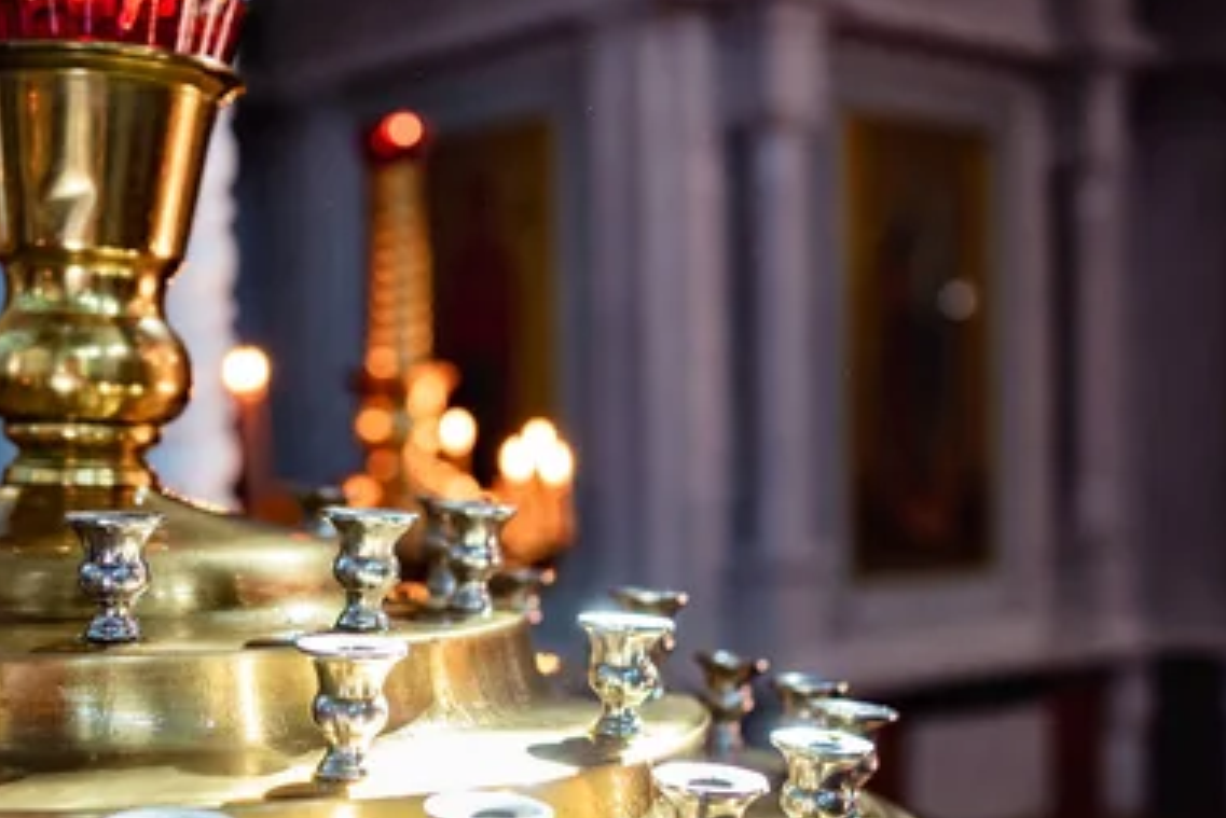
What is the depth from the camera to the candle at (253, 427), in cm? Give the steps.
Edges: (247, 342), (245, 511)
Actual span parallel to the image plane: about 37.9 cm
Apparent span = sqrt((247 - 245)^2 + (511 - 342)^2) = 169 px
Focal length: about 1650 px
Depth = focal length * actual span / apparent span = 1650 * 37.9 / 169 = 370.0 cm
